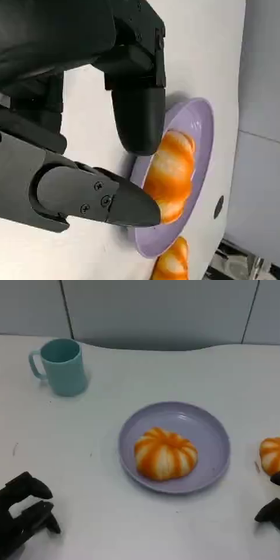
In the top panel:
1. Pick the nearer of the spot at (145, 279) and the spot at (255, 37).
the spot at (145, 279)
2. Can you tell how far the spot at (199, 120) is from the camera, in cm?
40.3 cm
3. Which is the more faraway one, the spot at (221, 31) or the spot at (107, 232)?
the spot at (221, 31)
